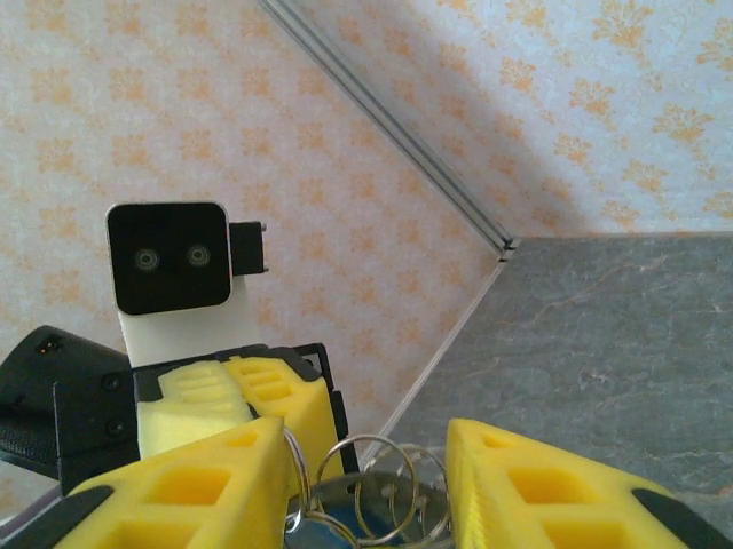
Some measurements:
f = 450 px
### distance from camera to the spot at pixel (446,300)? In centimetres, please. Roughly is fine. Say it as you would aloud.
Eighty-eight centimetres.

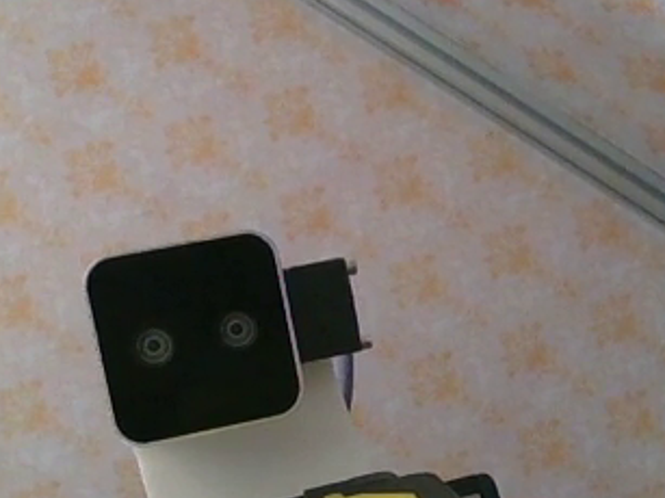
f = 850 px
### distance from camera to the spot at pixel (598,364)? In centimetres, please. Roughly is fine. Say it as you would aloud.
Eighty centimetres.

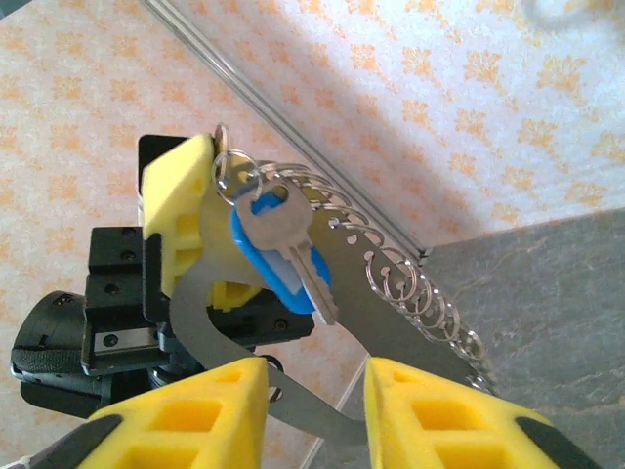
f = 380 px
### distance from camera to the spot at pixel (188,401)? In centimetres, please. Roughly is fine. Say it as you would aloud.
Seven centimetres.

